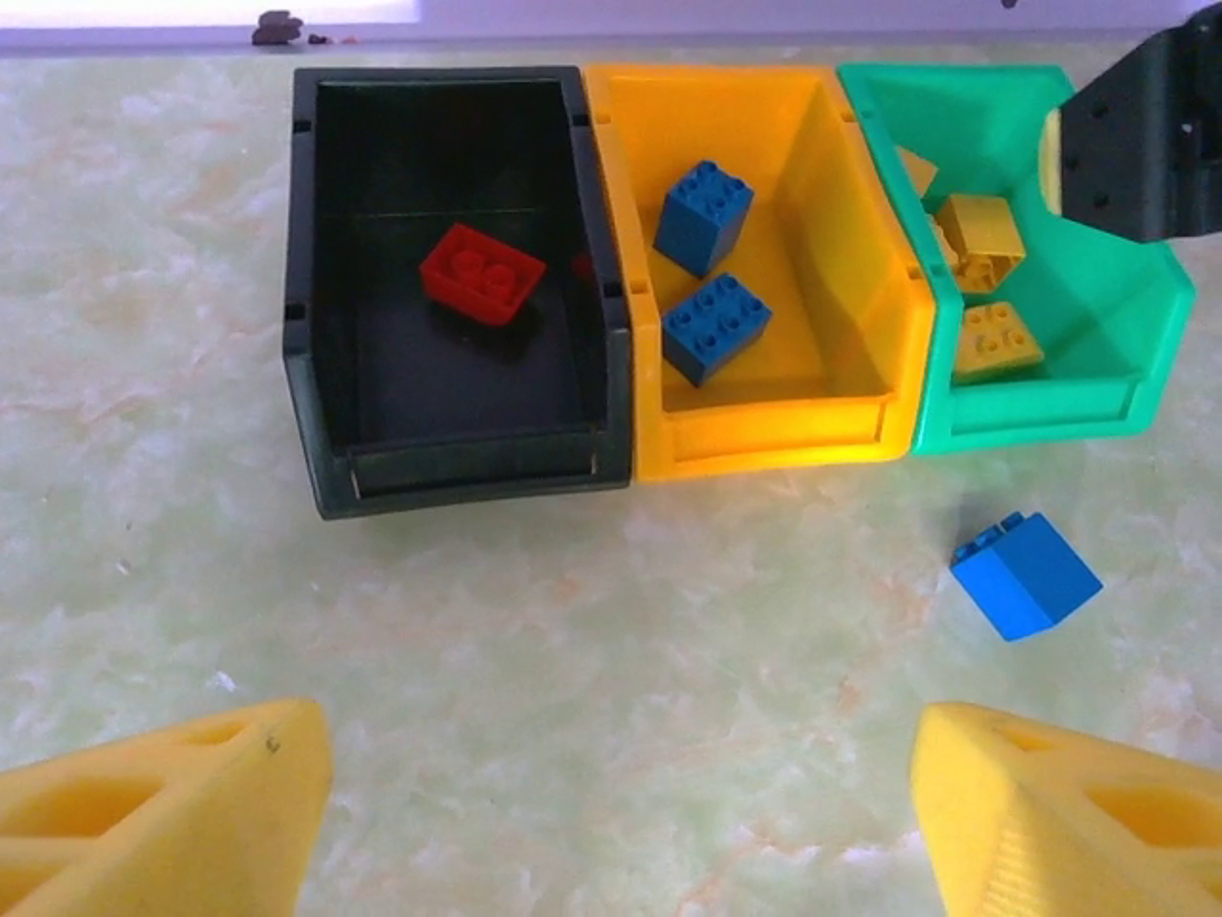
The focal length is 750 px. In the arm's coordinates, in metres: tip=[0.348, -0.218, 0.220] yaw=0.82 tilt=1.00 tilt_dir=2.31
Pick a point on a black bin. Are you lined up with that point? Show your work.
Black bin: at (426, 405)
Spot straight below the gripper: (544, 797)
Gap right in the image: about -0.063 m
Gap up in the image: about 0.156 m
Image right, in the arm's axes = (cos(yaw), sin(yaw)) = (cos(0.82), sin(0.82)) = (0.682, 0.731)
Image up, in the arm's axes = (-sin(yaw), cos(yaw)) = (-0.731, 0.682)
Move = gap right * image right + gap up * image up = -0.063 * (0.682, 0.731) + 0.156 * (-0.731, 0.682) = (-0.157, 0.060) m
Target = tip + move = (0.348, -0.218) + (-0.157, 0.060) = (0.191, -0.158) m
Length of the move = sqrt((-0.157)^2 + 0.060^2) = 0.168 m
Lined up (within 0.02 m)? 0.168 >= 0.02, so no
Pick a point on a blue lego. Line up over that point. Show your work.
Blue lego: at (1020, 572)
Spot straight below the gripper: (544, 797)
Gap right in the image: about 0.183 m
Gap up in the image: about 0.085 m
Image right, in the arm's axes = (cos(yaw), sin(yaw)) = (cos(0.82), sin(0.82)) = (0.682, 0.731)
Image up, in the arm's axes = (-sin(yaw), cos(yaw)) = (-0.731, 0.682)
Move = gap right * image right + gap up * image up = 0.183 * (0.682, 0.731) + 0.085 * (-0.731, 0.682) = (0.063, 0.192) m
Target = tip + move = (0.348, -0.218) + (0.063, 0.192) = (0.411, -0.026) m
Length of the move = sqrt(0.063^2 + 0.192^2) = 0.202 m
Lined up before the move (within 0.02 m)? 0.202 >= 0.02, so no
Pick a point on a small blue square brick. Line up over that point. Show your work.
Small blue square brick: at (718, 319)
Spot straight below the gripper: (544, 797)
Gap right in the image: about 0.066 m
Gap up in the image: about 0.201 m
Image right, in the arm's axes = (cos(yaw), sin(yaw)) = (cos(0.82), sin(0.82)) = (0.682, 0.731)
Image up, in the arm's axes = (-sin(yaw), cos(yaw)) = (-0.731, 0.682)
Move = gap right * image right + gap up * image up = 0.066 * (0.682, 0.731) + 0.201 * (-0.731, 0.682) = (-0.102, 0.185) m
Target = tip + move = (0.348, -0.218) + (-0.102, 0.185) = (0.246, -0.033) m
Length of the move = sqrt((-0.102)^2 + 0.185^2) = 0.211 m
Lined up before the move (within 0.02 m)? 0.211 >= 0.02, so no
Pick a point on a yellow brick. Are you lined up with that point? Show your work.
Yellow brick: at (995, 339)
Spot straight below the gripper: (544, 797)
Gap right in the image: about 0.204 m
Gap up in the image: about 0.207 m
Image right, in the arm's axes = (cos(yaw), sin(yaw)) = (cos(0.82), sin(0.82)) = (0.682, 0.731)
Image up, in the arm's axes = (-sin(yaw), cos(yaw)) = (-0.731, 0.682)
Move = gap right * image right + gap up * image up = 0.204 * (0.682, 0.731) + 0.207 * (-0.731, 0.682) = (-0.012, 0.290) m
Target = tip + move = (0.348, -0.218) + (-0.012, 0.290) = (0.336, 0.072) m
Length of the move = sqrt((-0.012)^2 + 0.290^2) = 0.290 m
Lined up (within 0.02 m)? 0.290 >= 0.02, so no
